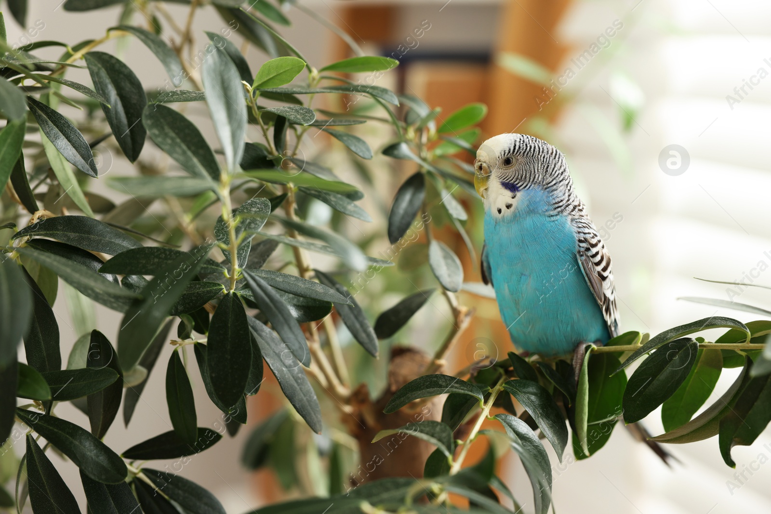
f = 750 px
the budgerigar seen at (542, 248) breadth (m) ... 0.056
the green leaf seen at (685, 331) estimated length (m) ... 0.049
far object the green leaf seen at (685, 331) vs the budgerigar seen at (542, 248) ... budgerigar
